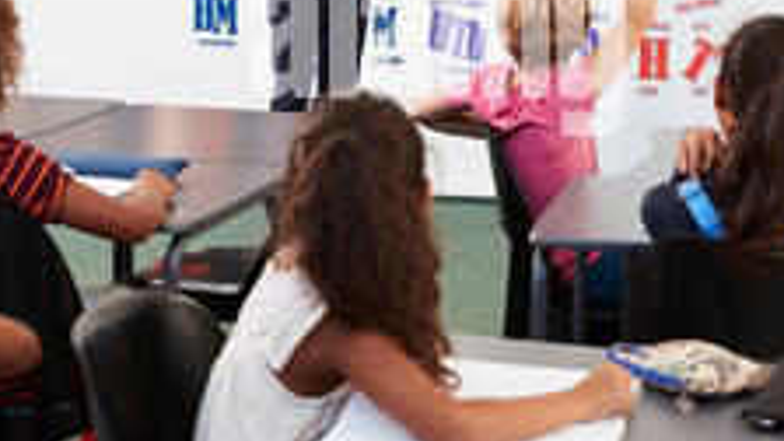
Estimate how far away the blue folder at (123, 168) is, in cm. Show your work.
Opposite edges: (59, 163), (189, 163)
Actual size ≈ 25.3 cm
Size in the image = 189 - 59 = 130 px
Focal length ≈ 1770 px
Depth = focal length * actual size / size in the image = 1770 * 25.3 / 130 = 344.5 cm
